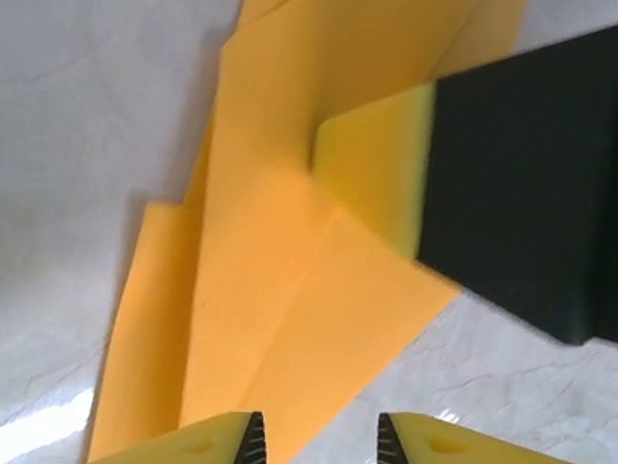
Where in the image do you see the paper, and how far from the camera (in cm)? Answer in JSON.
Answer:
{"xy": [294, 254], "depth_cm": 15.4}

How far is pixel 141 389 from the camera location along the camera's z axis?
136mm

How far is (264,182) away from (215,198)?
0.51 inches

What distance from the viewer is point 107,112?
0.12 metres

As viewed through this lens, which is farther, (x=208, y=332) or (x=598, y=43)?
(x=208, y=332)

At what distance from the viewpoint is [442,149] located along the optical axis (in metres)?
0.12

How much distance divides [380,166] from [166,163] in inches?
1.75

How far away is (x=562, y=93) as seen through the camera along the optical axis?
0.11m

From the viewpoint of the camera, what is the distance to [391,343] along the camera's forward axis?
0.18 meters

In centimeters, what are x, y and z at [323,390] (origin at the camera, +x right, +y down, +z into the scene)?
(0.4, 4.3, 16.9)

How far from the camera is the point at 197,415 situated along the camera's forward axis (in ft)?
0.48

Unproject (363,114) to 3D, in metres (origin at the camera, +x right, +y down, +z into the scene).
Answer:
(0.012, -0.025, 0.131)

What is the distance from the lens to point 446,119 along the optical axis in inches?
4.53

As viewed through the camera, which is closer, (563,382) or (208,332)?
(208,332)

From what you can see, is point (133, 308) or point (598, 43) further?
point (133, 308)

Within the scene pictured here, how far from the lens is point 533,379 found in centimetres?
23.4

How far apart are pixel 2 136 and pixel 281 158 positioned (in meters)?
0.06

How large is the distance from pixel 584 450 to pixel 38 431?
23.3 cm
